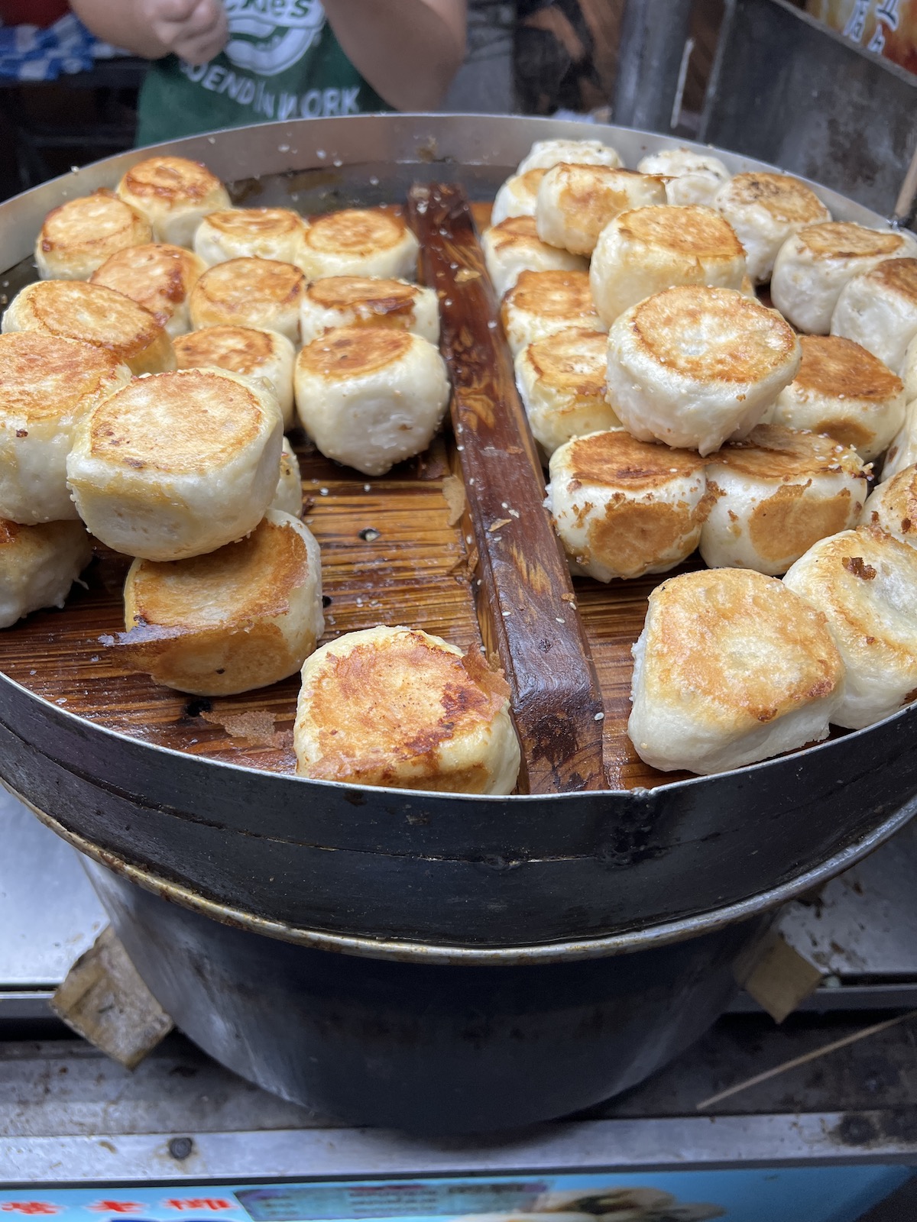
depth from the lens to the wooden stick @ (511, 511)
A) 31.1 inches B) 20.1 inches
B
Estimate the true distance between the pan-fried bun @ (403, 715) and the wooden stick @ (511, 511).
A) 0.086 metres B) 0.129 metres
B
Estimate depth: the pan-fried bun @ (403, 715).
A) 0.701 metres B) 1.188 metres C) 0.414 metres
C
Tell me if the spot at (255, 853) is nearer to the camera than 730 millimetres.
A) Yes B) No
A
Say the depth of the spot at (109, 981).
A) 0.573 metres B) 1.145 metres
A
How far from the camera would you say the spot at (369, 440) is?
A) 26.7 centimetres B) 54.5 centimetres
B
